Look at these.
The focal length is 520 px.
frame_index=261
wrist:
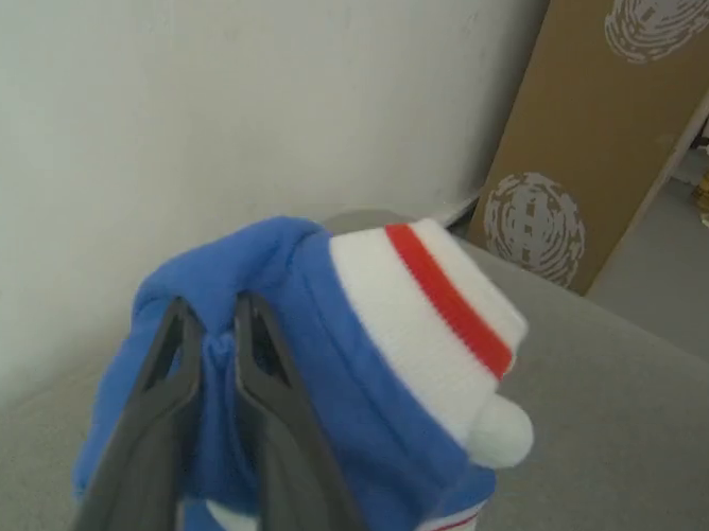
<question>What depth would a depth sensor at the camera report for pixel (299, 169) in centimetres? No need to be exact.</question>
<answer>66 centimetres</answer>
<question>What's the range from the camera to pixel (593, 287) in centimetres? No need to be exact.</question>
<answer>108 centimetres</answer>
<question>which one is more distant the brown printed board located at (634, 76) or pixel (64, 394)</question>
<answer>the brown printed board located at (634, 76)</answer>
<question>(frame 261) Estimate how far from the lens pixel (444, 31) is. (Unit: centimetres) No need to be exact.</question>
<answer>75 centimetres</answer>
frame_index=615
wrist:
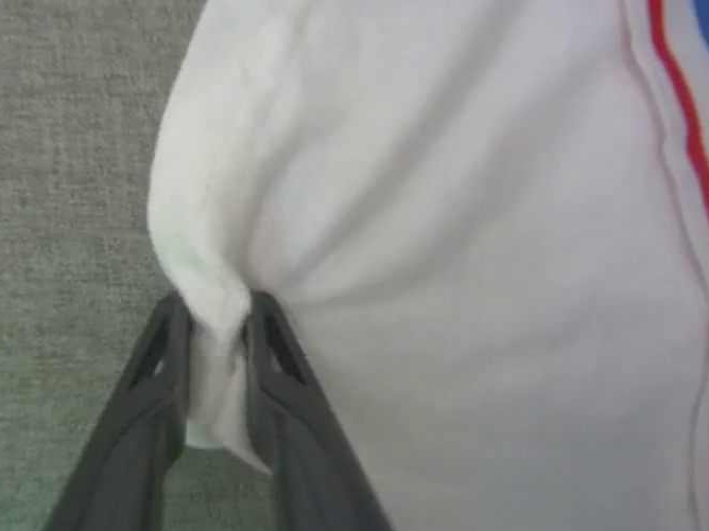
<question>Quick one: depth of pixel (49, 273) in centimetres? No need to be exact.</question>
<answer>9 centimetres</answer>
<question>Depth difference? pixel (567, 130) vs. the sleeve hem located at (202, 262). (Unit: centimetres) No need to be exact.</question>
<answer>2 centimetres</answer>
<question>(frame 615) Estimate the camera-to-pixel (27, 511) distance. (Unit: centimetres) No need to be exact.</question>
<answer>8 centimetres</answer>
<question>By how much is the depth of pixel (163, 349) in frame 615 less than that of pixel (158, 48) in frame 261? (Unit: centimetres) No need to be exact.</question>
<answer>34 centimetres</answer>
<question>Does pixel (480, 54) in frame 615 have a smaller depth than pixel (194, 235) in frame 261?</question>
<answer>yes</answer>
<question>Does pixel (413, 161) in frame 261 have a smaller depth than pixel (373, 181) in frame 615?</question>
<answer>no</answer>
